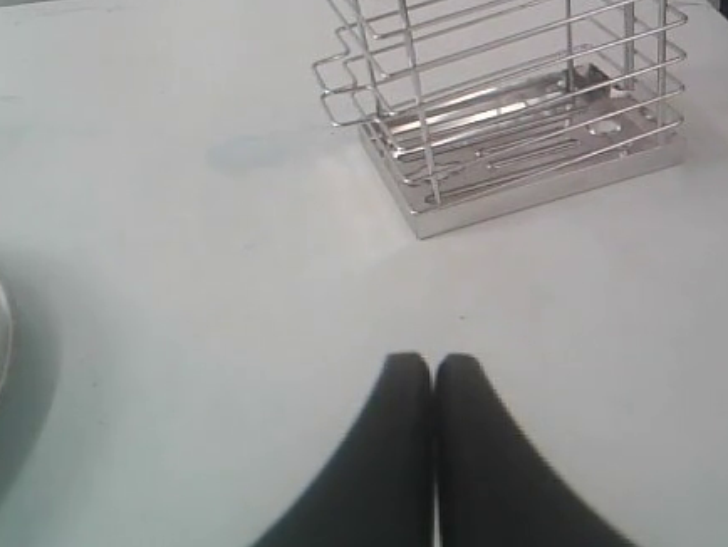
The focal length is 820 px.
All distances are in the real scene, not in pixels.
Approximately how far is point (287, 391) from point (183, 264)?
11.1cm

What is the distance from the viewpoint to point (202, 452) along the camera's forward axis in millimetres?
339

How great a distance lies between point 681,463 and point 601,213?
0.508 ft

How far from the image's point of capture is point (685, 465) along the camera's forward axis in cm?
31.0

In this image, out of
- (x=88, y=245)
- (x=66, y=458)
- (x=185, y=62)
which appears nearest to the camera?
(x=66, y=458)

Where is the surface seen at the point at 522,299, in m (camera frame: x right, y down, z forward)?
(0.074, 0.012, 0.386)

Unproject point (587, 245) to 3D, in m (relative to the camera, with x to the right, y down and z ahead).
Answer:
(0.112, -0.014, 0.410)

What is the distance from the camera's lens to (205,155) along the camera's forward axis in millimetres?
515

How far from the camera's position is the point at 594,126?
47.2 centimetres

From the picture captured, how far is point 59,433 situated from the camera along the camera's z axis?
355 mm

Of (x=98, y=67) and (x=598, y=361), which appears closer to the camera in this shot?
(x=598, y=361)

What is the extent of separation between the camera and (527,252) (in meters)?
0.412

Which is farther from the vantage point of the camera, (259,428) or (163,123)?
(163,123)

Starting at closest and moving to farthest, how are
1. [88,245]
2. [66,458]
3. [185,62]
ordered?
1. [66,458]
2. [88,245]
3. [185,62]

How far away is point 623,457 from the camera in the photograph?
1.037 ft

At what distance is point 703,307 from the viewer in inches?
14.51

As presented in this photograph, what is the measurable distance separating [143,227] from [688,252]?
28.6 cm

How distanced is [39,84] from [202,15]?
0.482ft

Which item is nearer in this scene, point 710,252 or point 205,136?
point 710,252

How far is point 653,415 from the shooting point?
329 mm

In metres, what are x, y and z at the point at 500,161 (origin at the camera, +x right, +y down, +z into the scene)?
(0.077, -0.063, 0.460)

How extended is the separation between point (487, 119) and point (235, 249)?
0.568ft

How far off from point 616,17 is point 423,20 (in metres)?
0.146
